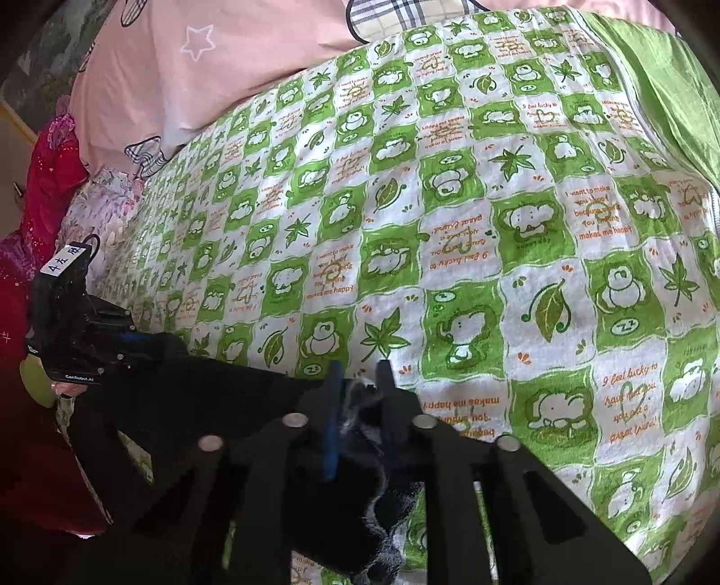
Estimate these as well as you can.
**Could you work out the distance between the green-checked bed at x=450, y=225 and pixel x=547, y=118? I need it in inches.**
About 4.7 inches.

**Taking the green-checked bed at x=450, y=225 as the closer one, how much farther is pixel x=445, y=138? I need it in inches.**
About 0.9 inches.

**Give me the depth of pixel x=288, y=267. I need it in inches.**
About 7.9 inches.

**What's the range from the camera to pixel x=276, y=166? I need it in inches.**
About 9.8 inches.

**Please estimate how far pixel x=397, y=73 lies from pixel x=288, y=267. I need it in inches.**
About 8.3 inches.

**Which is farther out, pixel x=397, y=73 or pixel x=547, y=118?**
Pixel x=397, y=73.

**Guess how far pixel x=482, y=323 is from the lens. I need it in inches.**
About 4.6 inches.

